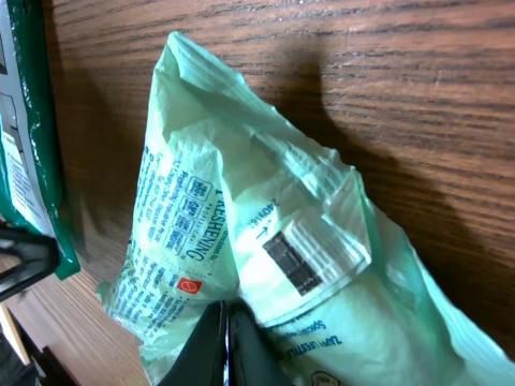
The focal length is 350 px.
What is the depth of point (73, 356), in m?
0.351
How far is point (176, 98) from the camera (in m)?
0.067
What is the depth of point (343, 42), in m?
0.062
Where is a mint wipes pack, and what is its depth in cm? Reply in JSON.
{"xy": [261, 229], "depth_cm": 6.1}
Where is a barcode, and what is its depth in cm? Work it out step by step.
Position in the image: (290, 262)
Opposite edges: (270, 239), (312, 288)
Size in the image = sqrt((312 - 270)^2 + (288 - 239)^2) = 65 px
Physical size: about 1.1 cm
Distance from the camera = focal length * physical size / size in the image = 350 * 1.1 / 65 = 5.9 cm
